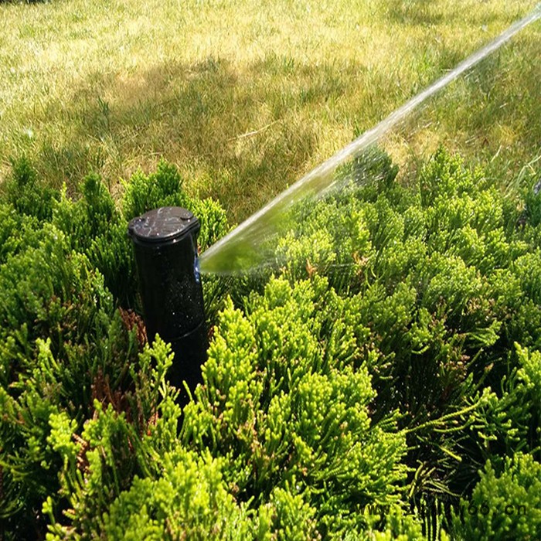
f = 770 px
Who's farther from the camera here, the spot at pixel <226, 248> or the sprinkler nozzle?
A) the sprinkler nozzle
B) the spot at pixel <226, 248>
B)

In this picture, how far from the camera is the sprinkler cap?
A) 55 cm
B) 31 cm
A)

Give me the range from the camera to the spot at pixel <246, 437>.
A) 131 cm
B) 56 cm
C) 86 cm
B)

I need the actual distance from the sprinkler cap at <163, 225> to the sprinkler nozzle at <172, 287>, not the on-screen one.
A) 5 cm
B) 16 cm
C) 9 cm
A)

